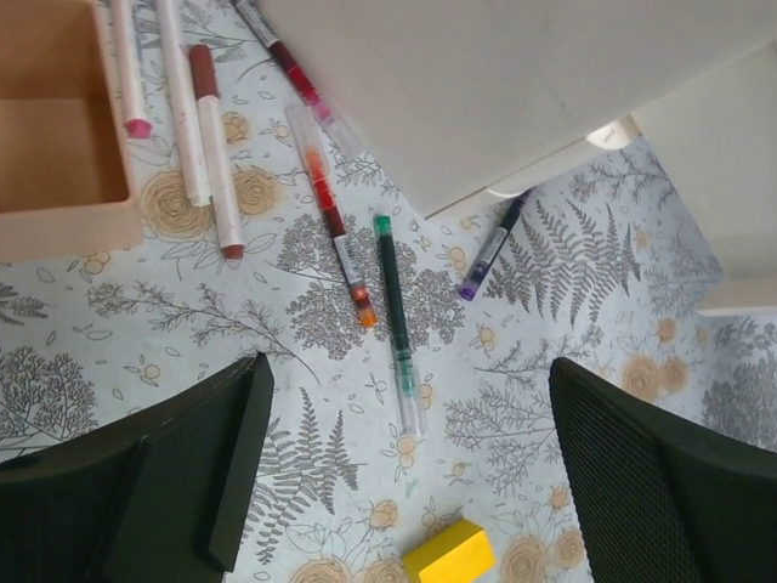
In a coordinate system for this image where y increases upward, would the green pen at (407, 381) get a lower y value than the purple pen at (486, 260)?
Yes
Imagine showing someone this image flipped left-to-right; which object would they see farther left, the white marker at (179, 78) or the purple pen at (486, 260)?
The purple pen
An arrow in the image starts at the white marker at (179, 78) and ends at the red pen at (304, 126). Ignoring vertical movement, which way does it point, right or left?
Right
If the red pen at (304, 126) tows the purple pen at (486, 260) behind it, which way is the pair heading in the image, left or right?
Left
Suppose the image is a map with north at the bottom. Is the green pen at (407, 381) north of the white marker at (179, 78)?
Yes
